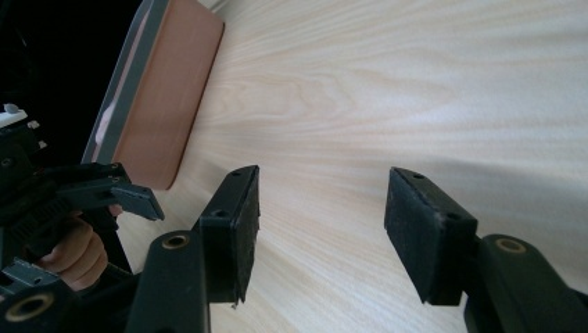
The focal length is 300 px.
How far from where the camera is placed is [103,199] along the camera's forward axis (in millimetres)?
234

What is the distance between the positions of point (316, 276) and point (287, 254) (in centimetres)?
2.8

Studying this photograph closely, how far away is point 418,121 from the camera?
0.463 ft

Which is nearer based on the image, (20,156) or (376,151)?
(376,151)

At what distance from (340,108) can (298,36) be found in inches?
3.95

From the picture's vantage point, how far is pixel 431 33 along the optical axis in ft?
0.49

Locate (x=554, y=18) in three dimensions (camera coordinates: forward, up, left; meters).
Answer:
(0.110, 0.054, -0.095)

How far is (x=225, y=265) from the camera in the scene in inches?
2.81

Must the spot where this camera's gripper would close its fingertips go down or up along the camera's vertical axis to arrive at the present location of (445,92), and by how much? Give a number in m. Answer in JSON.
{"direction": "up", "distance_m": 0.040}

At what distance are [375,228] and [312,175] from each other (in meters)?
0.06

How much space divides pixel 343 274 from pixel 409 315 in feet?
0.12

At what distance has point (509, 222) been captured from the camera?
0.337 ft

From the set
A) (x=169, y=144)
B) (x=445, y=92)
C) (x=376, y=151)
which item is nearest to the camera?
(x=445, y=92)

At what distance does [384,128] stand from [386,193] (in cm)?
3.4

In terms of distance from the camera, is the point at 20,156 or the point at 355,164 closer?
the point at 355,164

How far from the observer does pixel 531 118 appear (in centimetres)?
10.6

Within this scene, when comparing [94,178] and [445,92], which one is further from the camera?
[94,178]

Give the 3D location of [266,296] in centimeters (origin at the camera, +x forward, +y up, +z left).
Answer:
(18.8, -8.1, 1.7)

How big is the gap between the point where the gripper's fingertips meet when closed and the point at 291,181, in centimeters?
9.0

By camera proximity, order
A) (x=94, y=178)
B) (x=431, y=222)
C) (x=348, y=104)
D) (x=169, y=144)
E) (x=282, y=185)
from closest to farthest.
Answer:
(x=431, y=222) < (x=348, y=104) < (x=282, y=185) < (x=94, y=178) < (x=169, y=144)

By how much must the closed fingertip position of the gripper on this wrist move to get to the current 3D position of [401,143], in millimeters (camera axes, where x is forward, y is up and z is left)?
(32, 18, -43)

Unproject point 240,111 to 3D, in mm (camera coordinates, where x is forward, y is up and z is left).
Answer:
(295, 53, 52)

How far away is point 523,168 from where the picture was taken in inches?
4.10

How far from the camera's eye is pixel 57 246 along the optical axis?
0.23m

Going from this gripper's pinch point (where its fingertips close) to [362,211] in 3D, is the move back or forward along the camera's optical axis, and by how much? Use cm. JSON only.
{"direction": "forward", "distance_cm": 3.9}

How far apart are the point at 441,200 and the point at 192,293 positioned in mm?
58

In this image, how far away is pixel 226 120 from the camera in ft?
1.03
